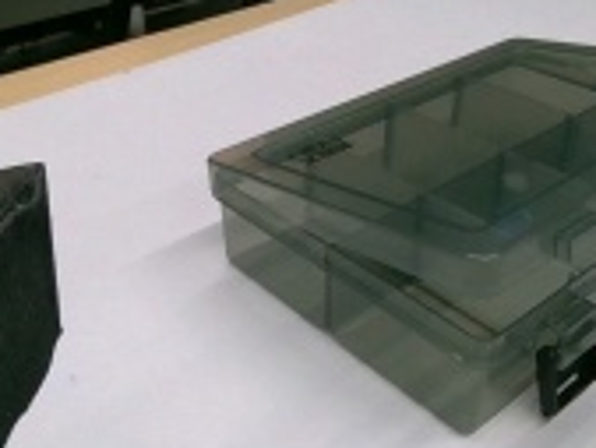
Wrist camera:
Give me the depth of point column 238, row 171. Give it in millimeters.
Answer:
about 289 mm
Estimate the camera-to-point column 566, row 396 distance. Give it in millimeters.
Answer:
about 245 mm
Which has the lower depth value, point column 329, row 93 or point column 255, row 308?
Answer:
point column 255, row 308
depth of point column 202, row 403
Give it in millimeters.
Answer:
about 253 mm
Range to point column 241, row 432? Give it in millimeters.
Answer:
about 244 mm
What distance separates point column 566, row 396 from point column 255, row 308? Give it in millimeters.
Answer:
about 115 mm
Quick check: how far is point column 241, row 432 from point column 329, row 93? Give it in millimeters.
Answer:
about 261 mm
